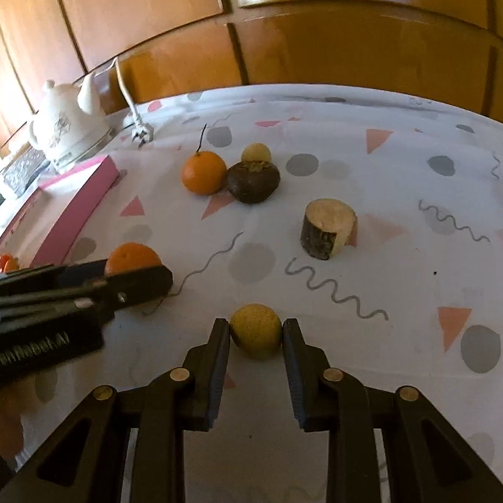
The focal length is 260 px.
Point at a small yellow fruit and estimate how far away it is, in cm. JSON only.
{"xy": [256, 331], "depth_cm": 11.1}
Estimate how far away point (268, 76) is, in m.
0.327
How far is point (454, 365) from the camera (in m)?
0.096
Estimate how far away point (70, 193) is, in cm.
28.7
